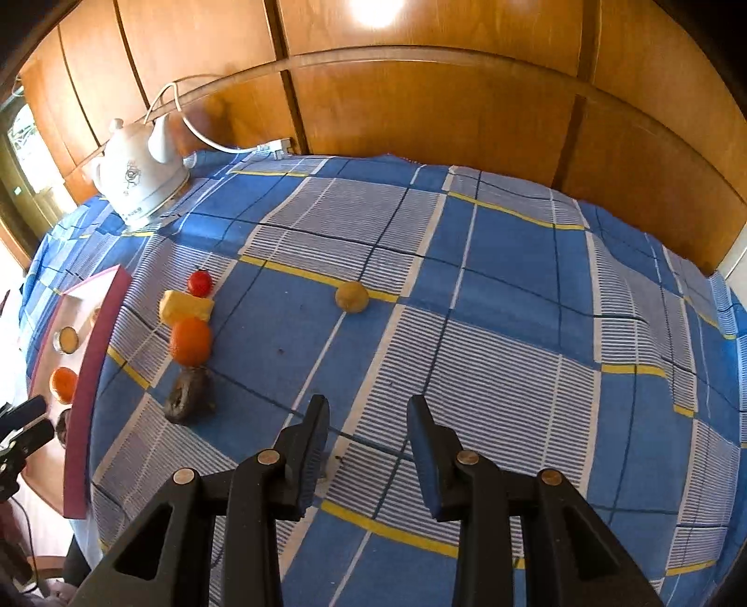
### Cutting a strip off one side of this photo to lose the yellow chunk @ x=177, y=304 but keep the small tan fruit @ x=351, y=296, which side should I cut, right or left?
left

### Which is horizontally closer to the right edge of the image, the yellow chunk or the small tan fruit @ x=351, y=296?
the small tan fruit

